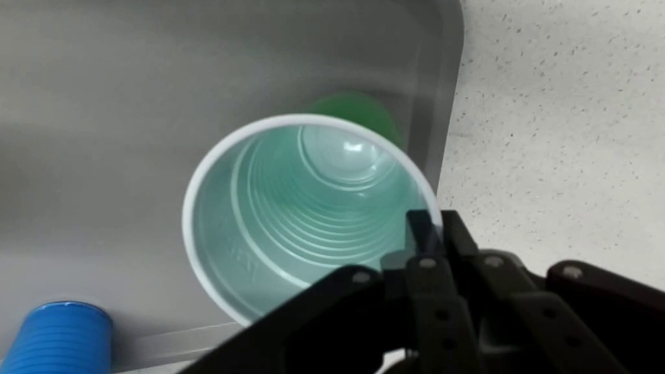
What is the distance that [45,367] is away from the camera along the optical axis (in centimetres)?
29.7

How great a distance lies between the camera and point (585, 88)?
32.5 centimetres

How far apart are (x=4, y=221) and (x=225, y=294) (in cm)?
19.6

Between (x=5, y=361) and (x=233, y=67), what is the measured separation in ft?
0.794

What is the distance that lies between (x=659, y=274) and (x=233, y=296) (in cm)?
49.0

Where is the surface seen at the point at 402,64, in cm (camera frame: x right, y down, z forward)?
(4.2, -7.4, 28.6)

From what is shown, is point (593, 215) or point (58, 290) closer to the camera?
point (58, 290)

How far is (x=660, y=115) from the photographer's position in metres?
0.353

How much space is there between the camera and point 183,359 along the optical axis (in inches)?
15.30

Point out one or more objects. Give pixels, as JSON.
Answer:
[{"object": "green cup", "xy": [310, 222]}]

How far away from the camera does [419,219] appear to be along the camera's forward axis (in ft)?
0.526

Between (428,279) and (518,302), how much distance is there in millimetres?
23

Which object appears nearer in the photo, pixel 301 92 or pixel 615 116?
pixel 301 92

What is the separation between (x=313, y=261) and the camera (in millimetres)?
220

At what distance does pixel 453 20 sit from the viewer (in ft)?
0.856

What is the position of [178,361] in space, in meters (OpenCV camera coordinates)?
(-0.125, 0.142, 0.390)

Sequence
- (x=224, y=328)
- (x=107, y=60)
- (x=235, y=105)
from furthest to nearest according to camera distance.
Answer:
(x=224, y=328) → (x=235, y=105) → (x=107, y=60)

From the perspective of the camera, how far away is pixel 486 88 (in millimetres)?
310
